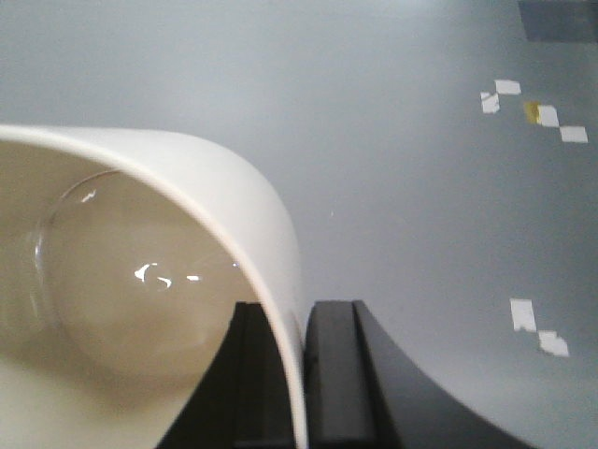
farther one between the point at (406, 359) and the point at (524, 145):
The point at (524, 145).
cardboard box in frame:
No.
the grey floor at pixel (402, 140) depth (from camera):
131 centimeters.
